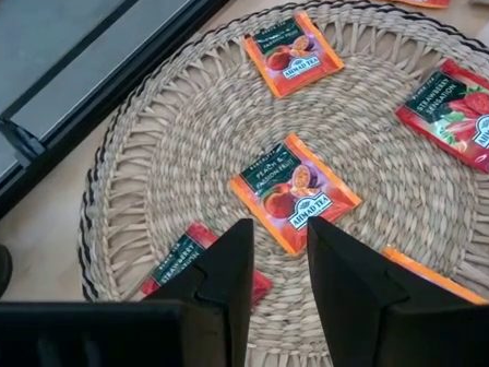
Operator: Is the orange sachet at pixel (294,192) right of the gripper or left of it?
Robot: right
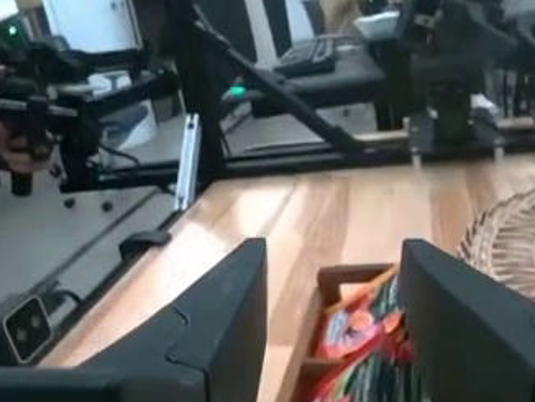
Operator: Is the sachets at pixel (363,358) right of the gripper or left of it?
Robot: right
